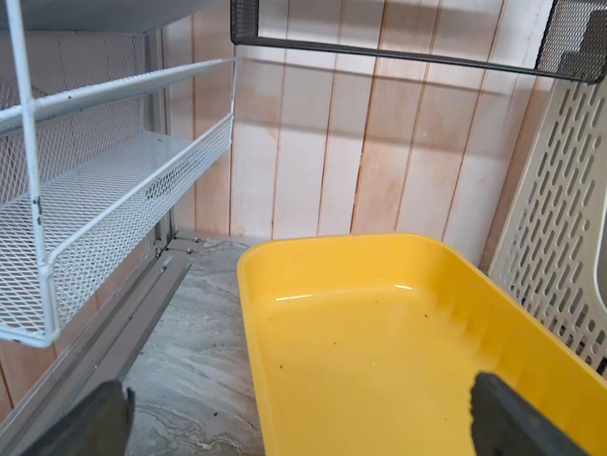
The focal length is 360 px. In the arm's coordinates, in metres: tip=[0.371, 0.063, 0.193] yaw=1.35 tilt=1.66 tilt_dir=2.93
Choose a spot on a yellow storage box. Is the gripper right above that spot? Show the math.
Yellow storage box: pixel (375, 359)
Where the gripper would land: below the picture
Gap right in the picture ≈ 0.087 m
Gap up in the picture ≈ 0.192 m
Picture right, in the arm's axes = (cos(yaw), sin(yaw)) = (cos(1.35), sin(1.35)) = (0.219, 0.976)
Picture up, in the arm's axes = (-sin(yaw), cos(yaw)) = (-0.976, 0.219)
Move = gap right × picture right + gap up × picture up = 0.087 × (0.219, 0.976) + 0.192 × (-0.976, 0.219) = (-0.168, 0.127) m
Target = tip + move = (0.371, 0.063) + (-0.168, 0.127) = (0.203, 0.190) m
Length of the move = √((-0.168)² + 0.127²) = 0.211 m
Lined up (within 0.02 m)? 0.211 ≥ 0.02, so no
